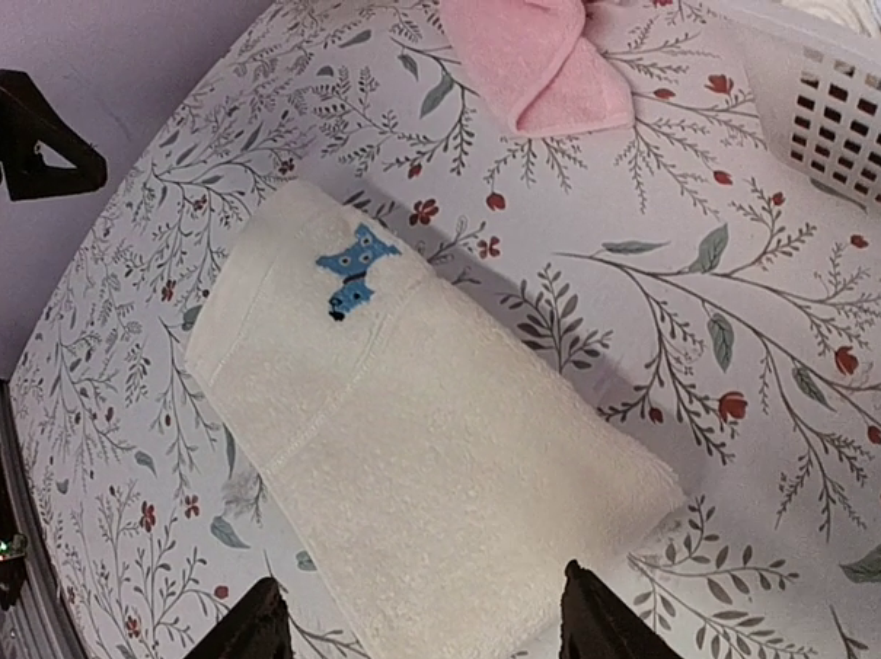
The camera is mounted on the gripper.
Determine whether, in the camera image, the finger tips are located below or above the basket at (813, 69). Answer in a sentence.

In the camera image, the finger tips are below the basket at (813, 69).

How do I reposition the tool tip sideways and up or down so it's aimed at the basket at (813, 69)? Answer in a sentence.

Shift it 12.0 cm to the right and 12.0 cm up.

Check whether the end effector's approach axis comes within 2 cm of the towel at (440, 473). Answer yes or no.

No

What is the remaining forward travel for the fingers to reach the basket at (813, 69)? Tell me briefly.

6.5 cm.

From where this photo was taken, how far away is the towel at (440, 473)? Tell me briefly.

Looks like 18.6 cm.

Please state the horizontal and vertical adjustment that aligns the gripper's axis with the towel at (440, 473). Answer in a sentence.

The in-plane displacement from the gripper axis to the towel at (440, 473) amounts to 0.7 cm to the right and 3.7 cm down.

